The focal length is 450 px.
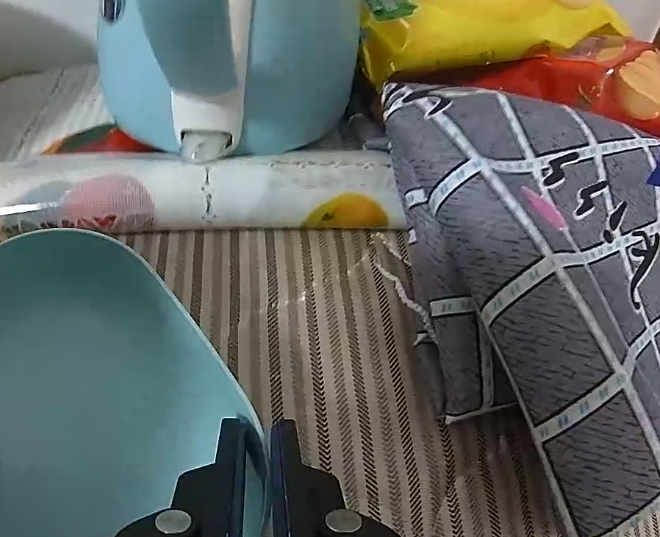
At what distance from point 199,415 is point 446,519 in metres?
0.10

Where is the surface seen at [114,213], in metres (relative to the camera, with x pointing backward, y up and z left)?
(-0.173, 0.025, 0.089)

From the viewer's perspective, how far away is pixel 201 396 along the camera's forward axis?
12.6 centimetres

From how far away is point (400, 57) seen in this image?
237 mm

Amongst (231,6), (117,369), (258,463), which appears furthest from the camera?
(231,6)

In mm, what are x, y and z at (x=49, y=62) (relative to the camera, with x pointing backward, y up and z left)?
(-284, 173, 213)

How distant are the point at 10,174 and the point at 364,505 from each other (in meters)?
0.21

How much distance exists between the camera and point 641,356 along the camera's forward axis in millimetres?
156

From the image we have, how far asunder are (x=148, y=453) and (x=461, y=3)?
0.28 meters

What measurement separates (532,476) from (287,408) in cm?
10.3

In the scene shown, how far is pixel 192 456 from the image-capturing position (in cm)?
12.3

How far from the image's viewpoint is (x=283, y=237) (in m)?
0.20

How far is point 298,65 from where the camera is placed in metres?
0.19

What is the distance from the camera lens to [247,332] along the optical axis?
0.17 metres

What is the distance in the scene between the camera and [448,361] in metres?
0.16

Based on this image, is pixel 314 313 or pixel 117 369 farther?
pixel 314 313

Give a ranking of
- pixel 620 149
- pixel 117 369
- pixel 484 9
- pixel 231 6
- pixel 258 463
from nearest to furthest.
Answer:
pixel 258 463 → pixel 117 369 → pixel 231 6 → pixel 620 149 → pixel 484 9

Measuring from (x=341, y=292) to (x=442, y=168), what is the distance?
0.07m

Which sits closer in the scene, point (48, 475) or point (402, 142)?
point (48, 475)

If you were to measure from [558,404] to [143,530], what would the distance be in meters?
0.12

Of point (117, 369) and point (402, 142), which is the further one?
point (402, 142)

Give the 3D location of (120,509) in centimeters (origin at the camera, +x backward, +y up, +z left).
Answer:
(-11.5, -7.4, 6.3)

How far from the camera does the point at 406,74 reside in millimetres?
245
